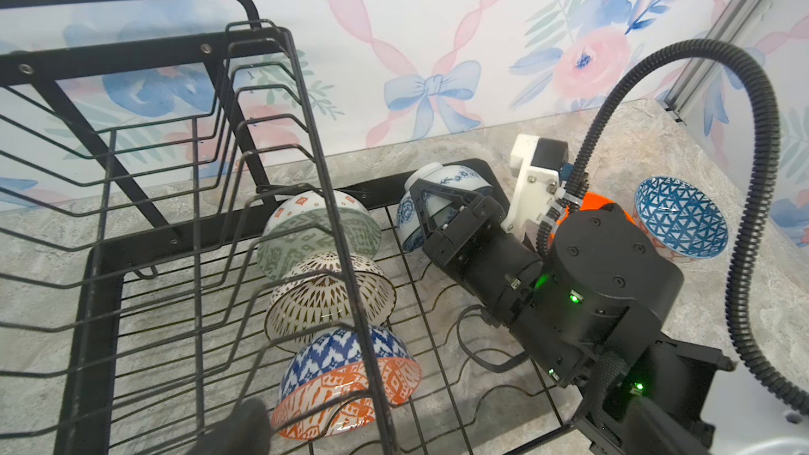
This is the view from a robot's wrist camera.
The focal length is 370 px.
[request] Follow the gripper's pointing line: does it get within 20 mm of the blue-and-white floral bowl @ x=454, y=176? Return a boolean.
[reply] False
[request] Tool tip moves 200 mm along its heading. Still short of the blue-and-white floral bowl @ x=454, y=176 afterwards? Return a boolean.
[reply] True
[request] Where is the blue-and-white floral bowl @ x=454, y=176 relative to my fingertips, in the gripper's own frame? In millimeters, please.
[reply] 10 right, 49 down, 280 forward
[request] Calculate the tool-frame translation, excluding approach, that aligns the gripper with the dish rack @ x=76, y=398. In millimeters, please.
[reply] 276 left, 152 down
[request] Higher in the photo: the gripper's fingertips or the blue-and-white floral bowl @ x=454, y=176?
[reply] The blue-and-white floral bowl @ x=454, y=176
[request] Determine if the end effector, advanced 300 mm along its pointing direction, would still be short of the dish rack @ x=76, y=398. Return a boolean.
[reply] False
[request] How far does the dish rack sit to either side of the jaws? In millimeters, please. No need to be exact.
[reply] 276 left
